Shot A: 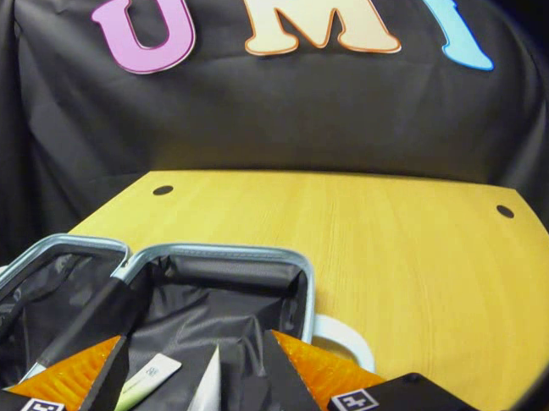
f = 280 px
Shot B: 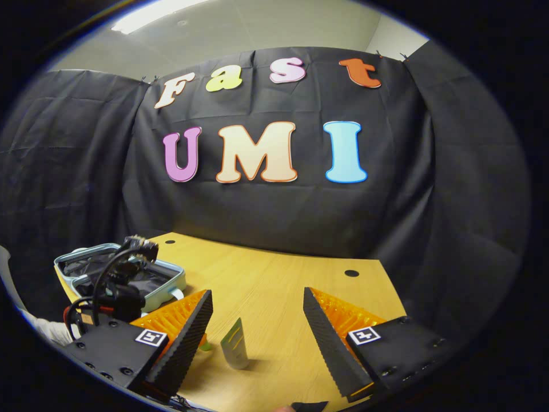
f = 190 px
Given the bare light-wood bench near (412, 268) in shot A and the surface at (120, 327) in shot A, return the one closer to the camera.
The surface at (120, 327) in shot A
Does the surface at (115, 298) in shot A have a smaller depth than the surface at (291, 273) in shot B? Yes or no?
Yes
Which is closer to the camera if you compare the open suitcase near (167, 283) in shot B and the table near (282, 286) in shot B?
The open suitcase
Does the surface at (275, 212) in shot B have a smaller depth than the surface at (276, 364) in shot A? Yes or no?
No
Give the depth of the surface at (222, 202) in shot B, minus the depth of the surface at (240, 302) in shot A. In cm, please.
47.0 centimeters
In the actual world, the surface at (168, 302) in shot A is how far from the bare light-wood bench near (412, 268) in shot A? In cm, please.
37.6 centimeters
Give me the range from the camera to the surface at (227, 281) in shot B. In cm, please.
51.7 centimeters
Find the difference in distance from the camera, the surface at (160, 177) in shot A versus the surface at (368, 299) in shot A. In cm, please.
37.7 centimeters
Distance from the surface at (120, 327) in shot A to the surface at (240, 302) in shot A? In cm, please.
15.9 centimeters
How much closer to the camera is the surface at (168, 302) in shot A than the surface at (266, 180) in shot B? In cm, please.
41.7 centimeters
